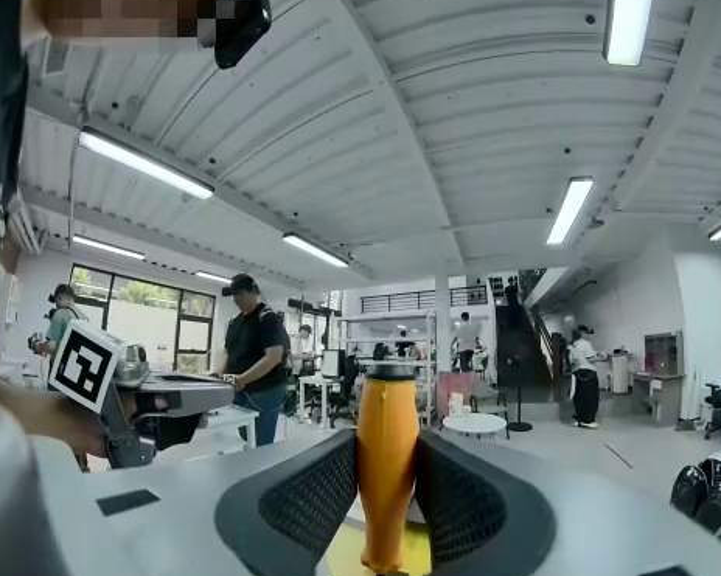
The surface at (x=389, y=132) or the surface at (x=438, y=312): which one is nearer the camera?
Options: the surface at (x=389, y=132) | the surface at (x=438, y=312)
the surface at (x=389, y=132)
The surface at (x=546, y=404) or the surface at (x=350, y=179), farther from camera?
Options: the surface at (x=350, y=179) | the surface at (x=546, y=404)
the surface at (x=546, y=404)
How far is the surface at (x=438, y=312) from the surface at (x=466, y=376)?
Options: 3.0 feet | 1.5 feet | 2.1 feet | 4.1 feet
4.1 feet
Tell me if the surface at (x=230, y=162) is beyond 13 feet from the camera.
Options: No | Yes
No
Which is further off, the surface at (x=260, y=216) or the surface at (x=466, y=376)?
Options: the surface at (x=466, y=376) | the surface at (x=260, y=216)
the surface at (x=466, y=376)
